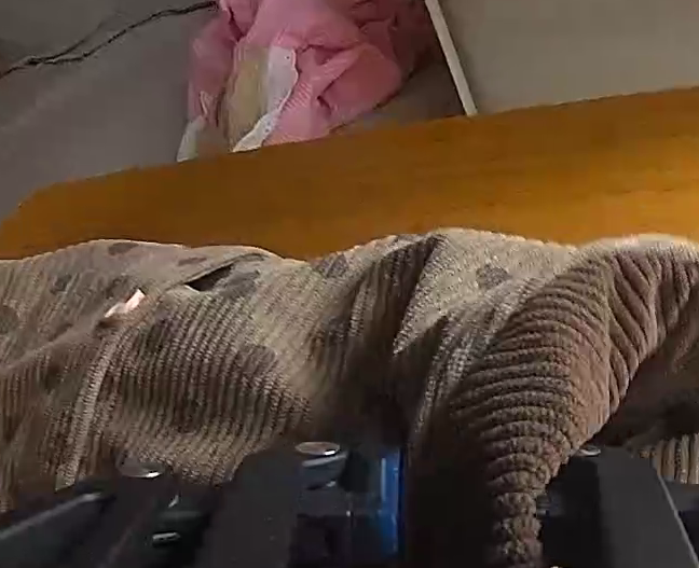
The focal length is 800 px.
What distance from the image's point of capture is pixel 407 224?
35.3cm

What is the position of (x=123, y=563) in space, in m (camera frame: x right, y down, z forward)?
(-0.023, 0.028, 0.074)

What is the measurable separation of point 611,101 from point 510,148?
2.18 inches

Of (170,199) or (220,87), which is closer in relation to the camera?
(170,199)

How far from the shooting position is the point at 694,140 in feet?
1.032

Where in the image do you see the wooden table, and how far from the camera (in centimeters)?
[649, 169], 31.1 centimeters

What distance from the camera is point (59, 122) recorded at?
1019 millimetres

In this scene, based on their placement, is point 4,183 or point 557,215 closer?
point 557,215

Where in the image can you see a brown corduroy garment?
(326, 356)

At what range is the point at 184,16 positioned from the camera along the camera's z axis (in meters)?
1.197

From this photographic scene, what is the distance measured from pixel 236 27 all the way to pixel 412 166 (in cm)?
30.9

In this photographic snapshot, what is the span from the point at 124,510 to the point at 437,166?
31.9cm

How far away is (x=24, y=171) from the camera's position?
3.085 feet

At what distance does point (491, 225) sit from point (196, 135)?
17.90 inches

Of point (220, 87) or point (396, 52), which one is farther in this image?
point (220, 87)

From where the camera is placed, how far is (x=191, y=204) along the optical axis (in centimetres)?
46.4

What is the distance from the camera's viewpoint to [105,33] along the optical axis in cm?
143.3

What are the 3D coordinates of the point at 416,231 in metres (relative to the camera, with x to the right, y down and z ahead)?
(0.029, -0.023, 0.345)

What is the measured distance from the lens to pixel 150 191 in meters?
0.508
